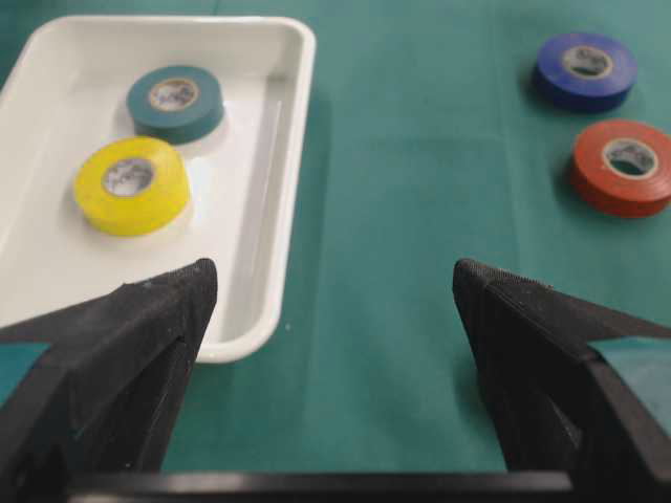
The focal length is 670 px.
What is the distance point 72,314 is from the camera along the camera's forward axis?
115mm

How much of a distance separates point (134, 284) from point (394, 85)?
43.6 cm

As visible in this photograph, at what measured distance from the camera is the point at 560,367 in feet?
0.35

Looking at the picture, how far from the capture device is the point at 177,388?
138 mm

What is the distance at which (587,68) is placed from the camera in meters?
0.52

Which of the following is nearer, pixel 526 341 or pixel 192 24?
pixel 526 341

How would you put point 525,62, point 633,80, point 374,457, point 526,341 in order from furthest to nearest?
point 525,62 → point 633,80 → point 374,457 → point 526,341

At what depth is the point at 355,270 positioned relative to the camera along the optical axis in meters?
0.44

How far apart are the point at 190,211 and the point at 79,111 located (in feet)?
0.48

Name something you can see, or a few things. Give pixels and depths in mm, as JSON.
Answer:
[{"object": "blue roll", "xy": [584, 70], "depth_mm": 519}]

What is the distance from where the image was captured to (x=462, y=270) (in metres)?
0.16

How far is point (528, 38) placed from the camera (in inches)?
22.28

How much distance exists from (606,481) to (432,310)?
0.32m

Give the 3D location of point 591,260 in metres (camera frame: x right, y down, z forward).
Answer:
(0.173, 0.009, 0.434)

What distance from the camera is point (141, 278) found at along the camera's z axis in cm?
43.9

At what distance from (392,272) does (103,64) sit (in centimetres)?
31.1

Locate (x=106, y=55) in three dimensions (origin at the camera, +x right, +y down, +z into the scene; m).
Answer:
(-0.182, -0.160, 0.552)

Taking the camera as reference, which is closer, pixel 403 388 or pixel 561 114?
pixel 403 388
